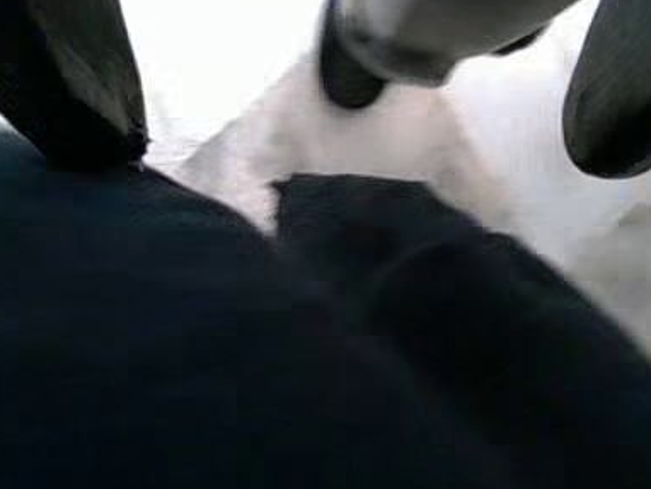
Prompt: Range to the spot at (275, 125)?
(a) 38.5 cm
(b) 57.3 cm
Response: b

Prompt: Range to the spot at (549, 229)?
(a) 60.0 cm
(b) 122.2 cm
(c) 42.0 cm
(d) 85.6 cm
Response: a

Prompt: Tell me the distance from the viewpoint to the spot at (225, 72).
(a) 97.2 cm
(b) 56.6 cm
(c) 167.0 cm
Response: b

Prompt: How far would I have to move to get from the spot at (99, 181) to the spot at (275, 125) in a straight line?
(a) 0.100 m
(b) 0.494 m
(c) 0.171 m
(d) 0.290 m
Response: b

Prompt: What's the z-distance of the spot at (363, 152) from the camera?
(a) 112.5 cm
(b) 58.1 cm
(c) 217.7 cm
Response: b

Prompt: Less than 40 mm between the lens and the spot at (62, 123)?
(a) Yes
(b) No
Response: b

